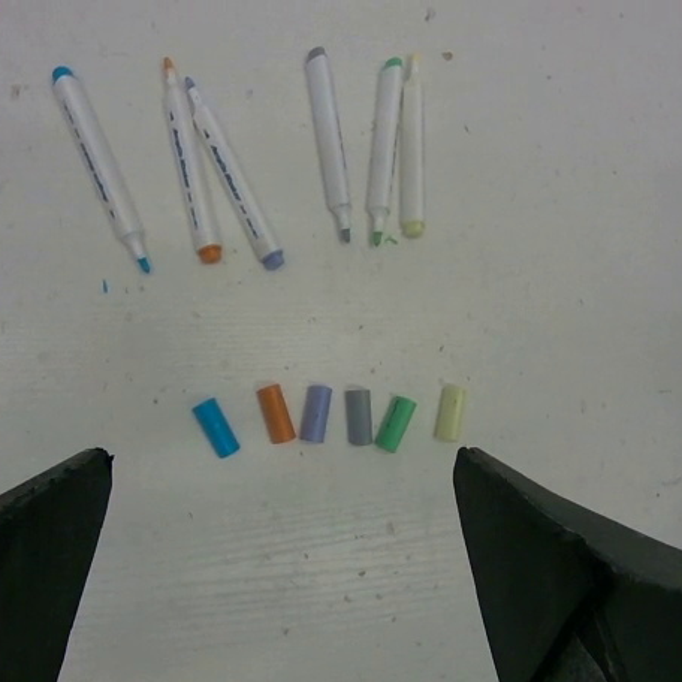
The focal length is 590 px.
How much reach is still needed along the approach axis to get level with the small green pen cap seen at [397, 419]?
(A) 11.1 centimetres
(B) 1.7 centimetres
(C) 6.0 centimetres
(D) 3.2 centimetres

A

In this wrist-cam shot, is the small green pen cap seen at [397, 419] on the left or the right side of the fingers?
(A) right
(B) left

A

Does the TCP fall short of the purple cap seen at [317, 395] after 7.5 centimetres along its heading?
(A) Yes
(B) No

A

Is the white pen seen at [247, 210] less than 40 centimetres from the gripper's fingertips?
(A) Yes
(B) No

A

The purple cap seen at [317, 395] sideways from the fingers: how far?

Right 0.7 centimetres

